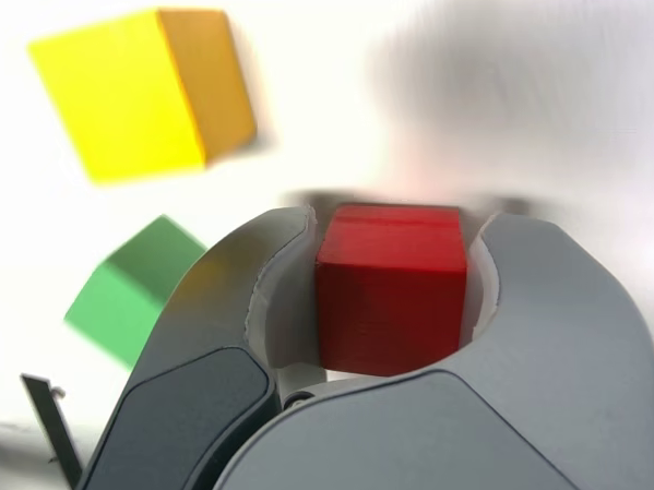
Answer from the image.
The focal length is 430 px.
In this image, the depth of the glossy red cube @ column 390, row 294 is roughly 11.6 cm.
The camera sees the spot at column 407, row 249 at a depth of 12.1 cm.
The image puts the spot at column 205, row 282 at a depth of 9.0 cm.
The camera sees the spot at column 354, row 61 at a depth of 13.1 cm.
Between the spot at column 103, row 228 and the spot at column 532, row 346, the one that lies farther from the camera is the spot at column 103, row 228.
The z-distance from the camera to the spot at column 637, row 98 is 12.2 cm.
The estimated depth of the spot at column 325, row 443 from the camera is 5.5 cm.
